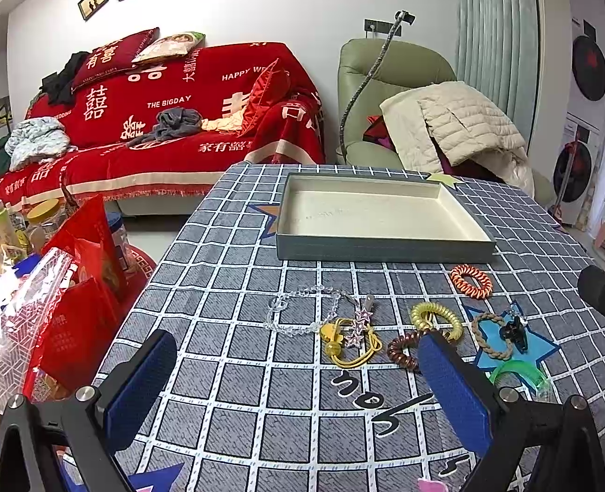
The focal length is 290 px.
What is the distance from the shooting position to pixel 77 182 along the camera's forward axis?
1148 millimetres

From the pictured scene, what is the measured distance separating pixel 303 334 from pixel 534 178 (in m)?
1.217

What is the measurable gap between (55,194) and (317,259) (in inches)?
65.21

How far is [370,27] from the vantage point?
1484mm

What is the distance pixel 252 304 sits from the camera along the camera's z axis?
0.916ft

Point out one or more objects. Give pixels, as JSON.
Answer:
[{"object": "yellow tie", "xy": [351, 346]}]

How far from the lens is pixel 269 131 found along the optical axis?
103.4 cm

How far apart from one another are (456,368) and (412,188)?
475mm

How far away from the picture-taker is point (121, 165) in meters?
1.152

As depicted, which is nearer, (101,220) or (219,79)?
(101,220)

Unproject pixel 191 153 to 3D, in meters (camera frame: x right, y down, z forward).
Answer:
(-0.478, -0.399, 1.137)

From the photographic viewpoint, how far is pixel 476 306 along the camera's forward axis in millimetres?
275

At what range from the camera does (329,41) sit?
154.6 centimetres

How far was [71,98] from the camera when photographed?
1.432 meters

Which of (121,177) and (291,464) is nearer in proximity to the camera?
(291,464)

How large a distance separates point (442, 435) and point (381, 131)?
44.83 inches

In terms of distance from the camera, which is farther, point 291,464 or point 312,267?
point 312,267

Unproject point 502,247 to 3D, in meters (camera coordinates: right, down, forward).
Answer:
(0.312, 0.002, 0.372)
